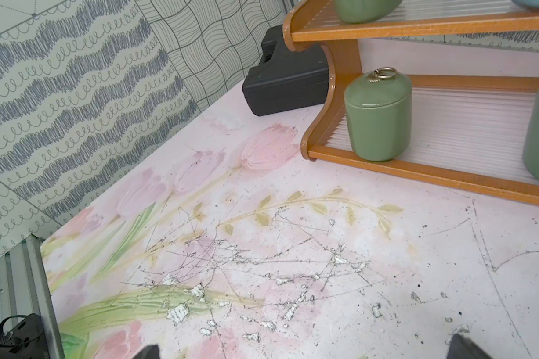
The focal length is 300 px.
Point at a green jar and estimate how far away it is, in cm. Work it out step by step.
Pixel: (376, 96)
Endpoints: (346, 114), (411, 114)
Apparent size = 411 - 346 = 65 px
Physical size ~ 7.1 cm
Depth = focal length * physical size / apparent size = 300 * 7.1 / 65 = 32.8 cm
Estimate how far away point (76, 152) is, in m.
0.55
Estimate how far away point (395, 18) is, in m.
0.30
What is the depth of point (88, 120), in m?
0.55
